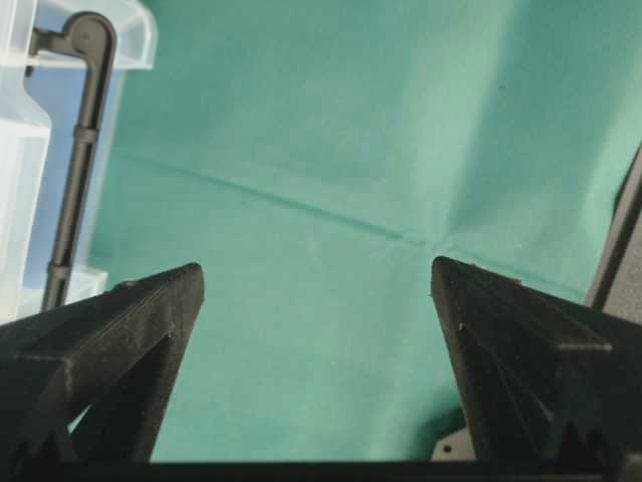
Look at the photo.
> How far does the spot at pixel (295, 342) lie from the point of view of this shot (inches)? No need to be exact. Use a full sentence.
The camera is separated from the spot at pixel (295, 342) by 15 inches.
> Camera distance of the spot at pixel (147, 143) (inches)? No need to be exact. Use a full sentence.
Looking through the camera, the spot at pixel (147, 143) is about 15 inches away.
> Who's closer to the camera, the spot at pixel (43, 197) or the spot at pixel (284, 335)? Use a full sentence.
When the spot at pixel (43, 197) and the spot at pixel (284, 335) are compared by distance to the camera, the closer is the spot at pixel (43, 197).
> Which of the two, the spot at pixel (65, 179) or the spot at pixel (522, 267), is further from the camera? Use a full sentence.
Out of the spot at pixel (65, 179) and the spot at pixel (522, 267), the one further from the camera is the spot at pixel (522, 267).
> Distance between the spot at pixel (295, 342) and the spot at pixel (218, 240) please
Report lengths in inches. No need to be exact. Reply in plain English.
Straight-line distance, the spot at pixel (295, 342) to the spot at pixel (218, 240): 3 inches.
